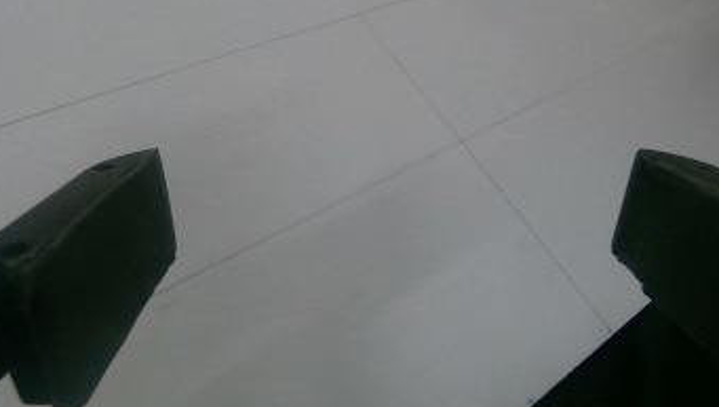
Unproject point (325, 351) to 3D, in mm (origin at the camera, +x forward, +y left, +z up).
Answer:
(163, 12, -53)

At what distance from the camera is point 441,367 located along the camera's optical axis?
0.551 feet

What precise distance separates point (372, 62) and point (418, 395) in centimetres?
15.9

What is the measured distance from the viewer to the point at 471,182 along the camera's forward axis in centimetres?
21.0

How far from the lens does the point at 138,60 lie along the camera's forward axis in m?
0.206

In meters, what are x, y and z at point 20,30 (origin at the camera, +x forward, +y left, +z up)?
(0.201, 0.150, 0.076)

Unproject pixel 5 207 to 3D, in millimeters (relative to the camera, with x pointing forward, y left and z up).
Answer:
(164, 128, -2)

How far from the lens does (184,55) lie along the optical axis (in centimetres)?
21.3

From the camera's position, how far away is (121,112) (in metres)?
0.192

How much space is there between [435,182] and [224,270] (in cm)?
9.8

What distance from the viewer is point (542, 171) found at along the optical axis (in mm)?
222

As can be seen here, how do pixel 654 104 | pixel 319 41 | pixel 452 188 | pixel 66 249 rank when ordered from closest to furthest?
pixel 66 249
pixel 452 188
pixel 319 41
pixel 654 104

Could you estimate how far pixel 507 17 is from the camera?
270 millimetres

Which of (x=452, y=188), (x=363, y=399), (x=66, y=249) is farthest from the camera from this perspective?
(x=452, y=188)

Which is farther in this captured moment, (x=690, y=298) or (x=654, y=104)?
(x=654, y=104)

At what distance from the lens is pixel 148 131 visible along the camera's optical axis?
190 mm

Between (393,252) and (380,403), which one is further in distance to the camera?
(393,252)

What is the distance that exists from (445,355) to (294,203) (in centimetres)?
8.4

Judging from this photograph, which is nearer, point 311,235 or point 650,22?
point 311,235

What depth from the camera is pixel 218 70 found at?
0.213 meters

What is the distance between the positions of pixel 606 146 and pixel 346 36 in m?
0.147

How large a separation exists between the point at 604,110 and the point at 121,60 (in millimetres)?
245

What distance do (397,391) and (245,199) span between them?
0.094 metres
